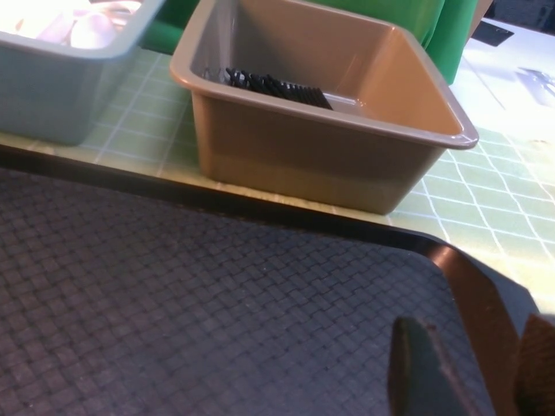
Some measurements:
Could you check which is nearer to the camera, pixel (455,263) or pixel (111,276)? In this photo, of pixel (455,263) and pixel (111,276), the one closer to the camera is pixel (111,276).
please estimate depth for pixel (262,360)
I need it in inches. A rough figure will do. Judging by eye, pixel (262,360) is 11 inches from the camera.
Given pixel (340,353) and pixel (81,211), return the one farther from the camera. Checking pixel (340,353) against pixel (81,211), the farther from the camera turns out to be pixel (81,211).
